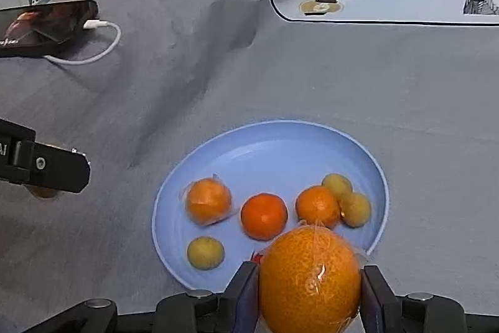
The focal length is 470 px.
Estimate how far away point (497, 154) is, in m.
0.418
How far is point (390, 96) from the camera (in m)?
0.498
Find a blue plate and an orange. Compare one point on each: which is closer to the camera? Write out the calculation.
Blue plate: pixel (282, 159), depth: about 43.1 cm
Orange: pixel (265, 213), depth: about 36.5 cm
Comparison: 36.5 < 43.1
Answer: orange
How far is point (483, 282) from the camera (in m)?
0.327
